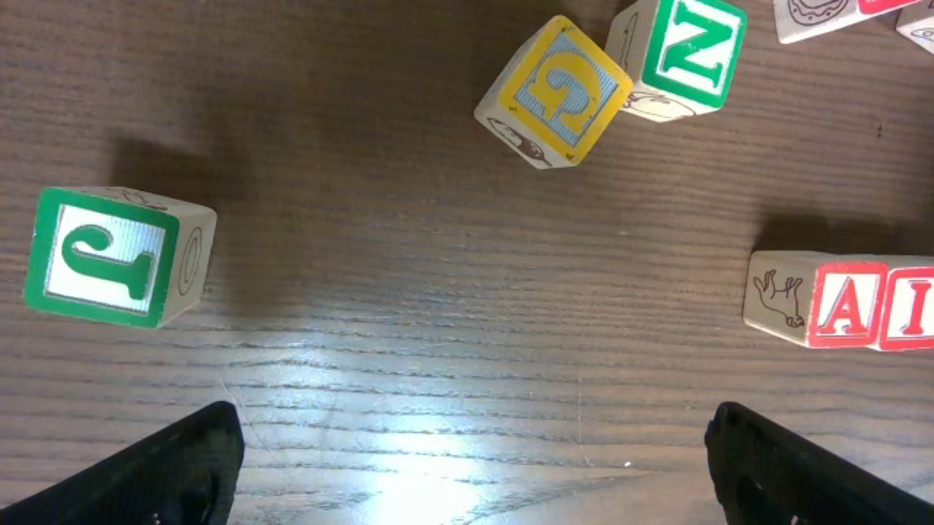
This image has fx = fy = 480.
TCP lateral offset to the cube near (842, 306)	right 13 centimetres
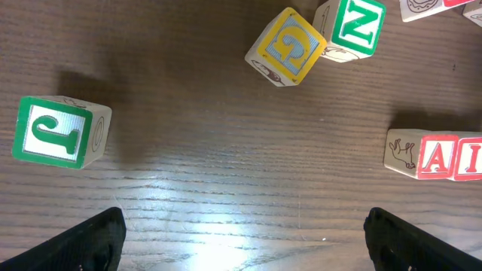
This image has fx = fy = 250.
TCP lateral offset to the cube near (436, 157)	right 13 centimetres
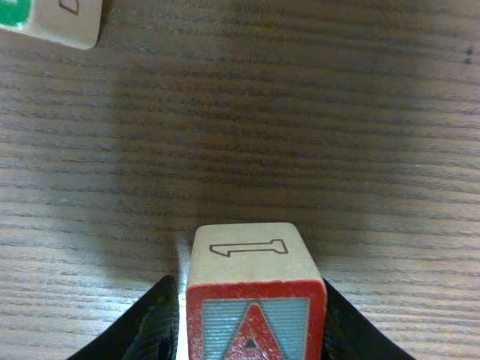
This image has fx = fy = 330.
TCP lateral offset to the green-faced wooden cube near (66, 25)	left 3 centimetres
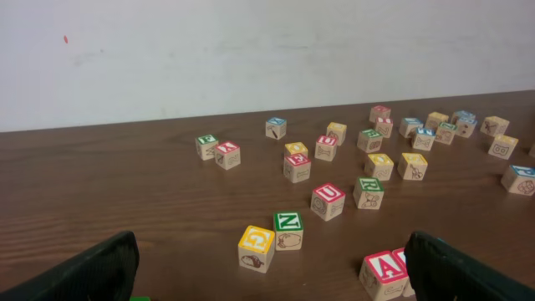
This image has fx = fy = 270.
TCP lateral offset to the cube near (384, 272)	right 10 centimetres
